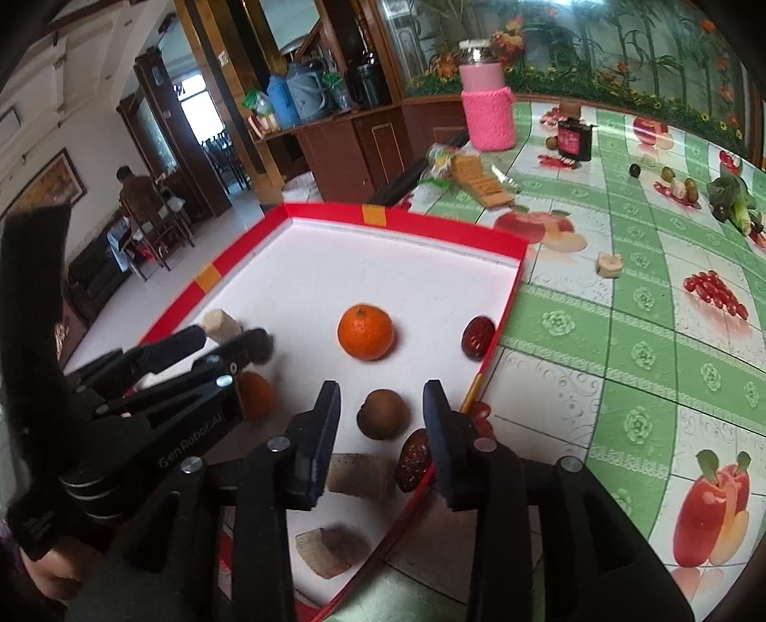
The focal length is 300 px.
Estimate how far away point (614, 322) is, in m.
0.15
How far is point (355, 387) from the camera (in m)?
0.17
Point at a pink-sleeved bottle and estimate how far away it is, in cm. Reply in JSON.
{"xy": [489, 114], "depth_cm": 33.7}
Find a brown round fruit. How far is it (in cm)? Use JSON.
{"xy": [384, 414], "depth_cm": 13.4}
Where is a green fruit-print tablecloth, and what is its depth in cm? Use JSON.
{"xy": [623, 359], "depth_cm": 13.4}
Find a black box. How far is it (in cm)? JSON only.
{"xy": [575, 138], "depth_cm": 29.5}
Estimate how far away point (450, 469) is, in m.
0.07
